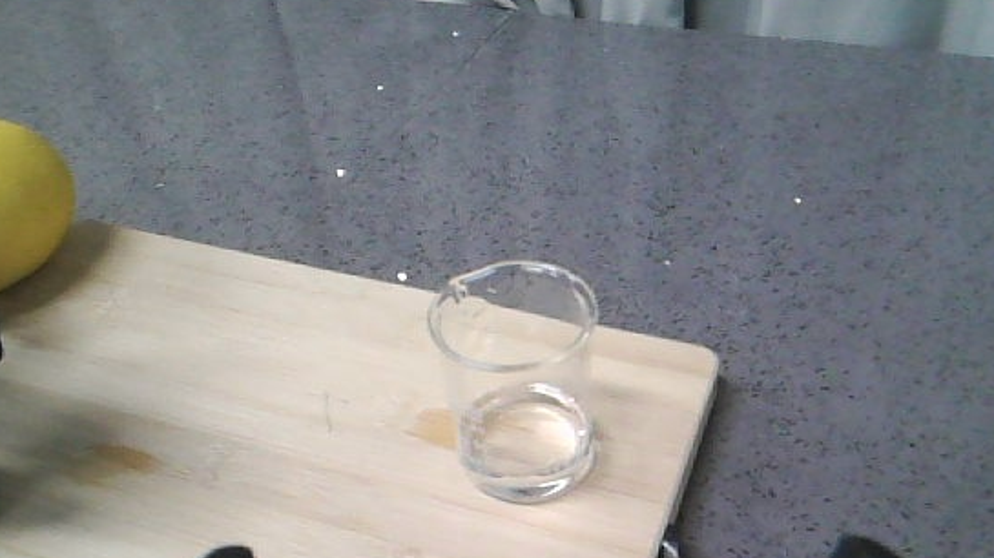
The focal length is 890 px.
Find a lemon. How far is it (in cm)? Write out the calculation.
Pixel: (17, 179)
Opposite edges: (18, 124), (18, 279)
Size in the image = 279 - 124 = 155 px
Actual size ≈ 6.2 cm
Distance = focal length × actual size / size in the image = 890 × 6.2 / 155 = 35.6 cm
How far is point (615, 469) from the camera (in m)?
0.285
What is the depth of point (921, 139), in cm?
47.1
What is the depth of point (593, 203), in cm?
43.7
